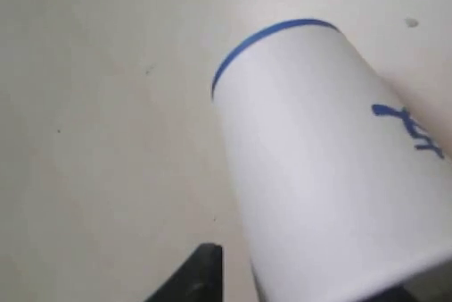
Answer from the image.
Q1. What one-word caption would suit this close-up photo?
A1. Cup

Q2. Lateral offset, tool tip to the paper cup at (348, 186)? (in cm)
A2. right 1.4 cm

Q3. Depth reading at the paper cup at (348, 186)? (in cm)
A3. approximately 9.5 cm

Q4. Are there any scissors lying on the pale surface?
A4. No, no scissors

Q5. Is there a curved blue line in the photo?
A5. Yes, there is

